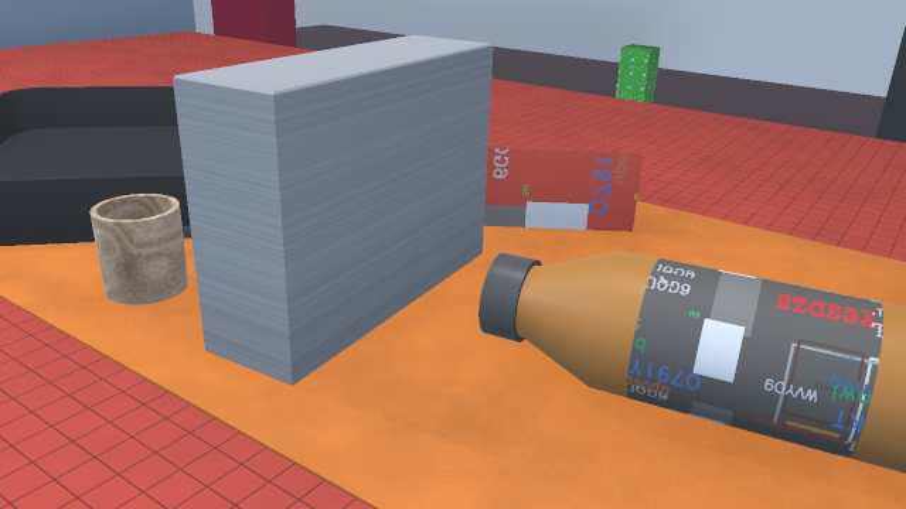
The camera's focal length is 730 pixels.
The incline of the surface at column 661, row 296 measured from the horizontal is 35°.
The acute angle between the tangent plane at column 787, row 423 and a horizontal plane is 70°.
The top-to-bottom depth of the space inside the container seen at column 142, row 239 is 32 mm.
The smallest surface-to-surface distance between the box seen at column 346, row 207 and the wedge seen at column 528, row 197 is 33 mm.
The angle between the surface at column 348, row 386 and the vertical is 90°.
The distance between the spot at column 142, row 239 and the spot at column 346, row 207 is 94 mm.
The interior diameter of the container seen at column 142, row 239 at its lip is 29 mm.
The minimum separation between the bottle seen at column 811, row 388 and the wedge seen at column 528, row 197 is 114 mm.
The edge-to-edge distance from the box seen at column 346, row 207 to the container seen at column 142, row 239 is 44 mm.
